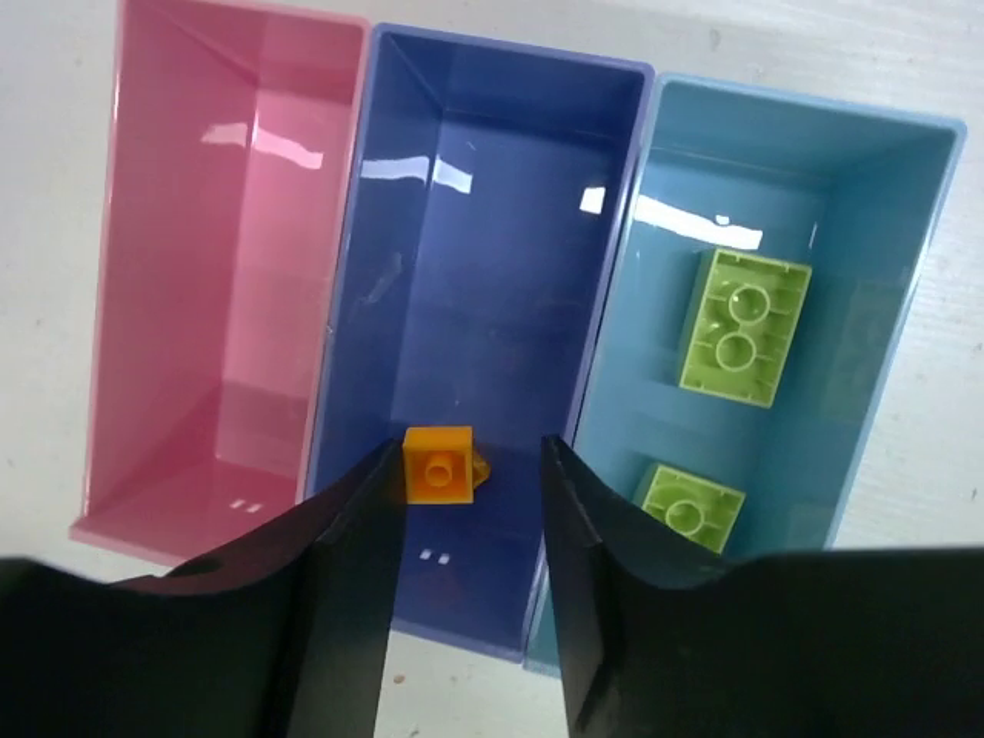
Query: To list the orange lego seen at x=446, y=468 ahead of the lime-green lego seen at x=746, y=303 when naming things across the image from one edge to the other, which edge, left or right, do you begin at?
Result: Left
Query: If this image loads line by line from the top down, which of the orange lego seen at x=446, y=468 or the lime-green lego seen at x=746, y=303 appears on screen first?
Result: The lime-green lego
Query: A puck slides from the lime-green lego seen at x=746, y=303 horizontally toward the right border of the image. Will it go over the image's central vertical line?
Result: No
